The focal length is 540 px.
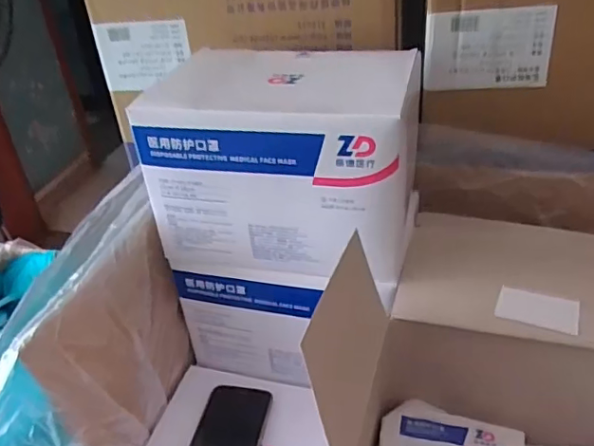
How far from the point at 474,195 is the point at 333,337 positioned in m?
0.361

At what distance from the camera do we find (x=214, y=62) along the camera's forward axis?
599mm

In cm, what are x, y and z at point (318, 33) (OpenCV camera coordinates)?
(2.6, -23.2, 66.3)

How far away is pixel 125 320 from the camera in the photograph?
22.03 inches

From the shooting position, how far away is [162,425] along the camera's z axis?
0.628 m

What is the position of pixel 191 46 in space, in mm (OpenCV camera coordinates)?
(-138, -230, 706)

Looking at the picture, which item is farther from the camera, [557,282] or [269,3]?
[269,3]

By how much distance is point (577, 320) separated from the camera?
0.483 m

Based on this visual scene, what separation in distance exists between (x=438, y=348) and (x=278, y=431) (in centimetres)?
22.3

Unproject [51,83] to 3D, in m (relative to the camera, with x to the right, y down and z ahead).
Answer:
(-0.998, -0.569, 2.199)

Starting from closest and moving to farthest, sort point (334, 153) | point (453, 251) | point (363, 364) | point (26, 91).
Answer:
point (363, 364), point (334, 153), point (453, 251), point (26, 91)

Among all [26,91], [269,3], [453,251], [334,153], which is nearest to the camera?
[334,153]

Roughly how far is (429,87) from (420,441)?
1.337ft

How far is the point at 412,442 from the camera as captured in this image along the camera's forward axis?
1.639ft

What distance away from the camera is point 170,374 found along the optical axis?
663 mm

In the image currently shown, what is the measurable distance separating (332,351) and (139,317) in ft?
0.942

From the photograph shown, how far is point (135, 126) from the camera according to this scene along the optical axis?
20.64 inches

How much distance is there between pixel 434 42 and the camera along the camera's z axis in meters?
0.636

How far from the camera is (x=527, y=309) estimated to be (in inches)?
19.70

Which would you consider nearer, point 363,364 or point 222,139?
point 363,364

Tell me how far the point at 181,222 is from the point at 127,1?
321 mm

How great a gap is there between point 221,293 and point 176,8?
36.4cm
